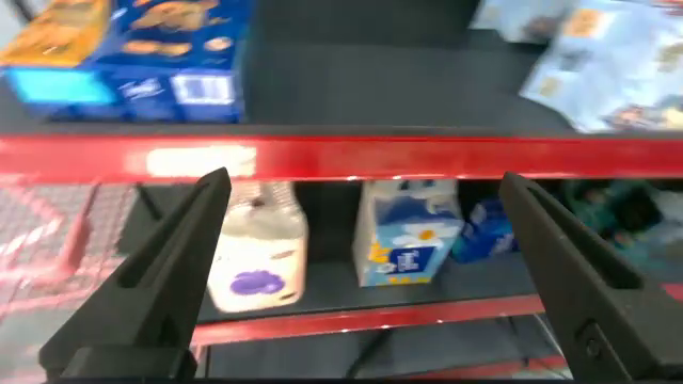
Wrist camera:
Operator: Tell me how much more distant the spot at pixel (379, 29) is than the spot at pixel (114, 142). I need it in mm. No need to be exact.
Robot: 146
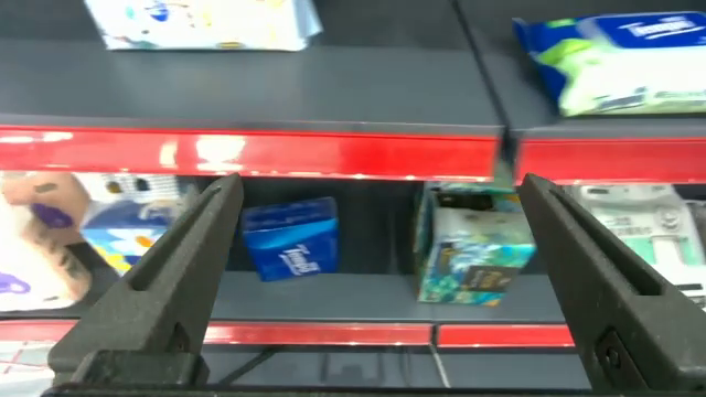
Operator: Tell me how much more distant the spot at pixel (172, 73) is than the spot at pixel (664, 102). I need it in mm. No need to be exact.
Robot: 66
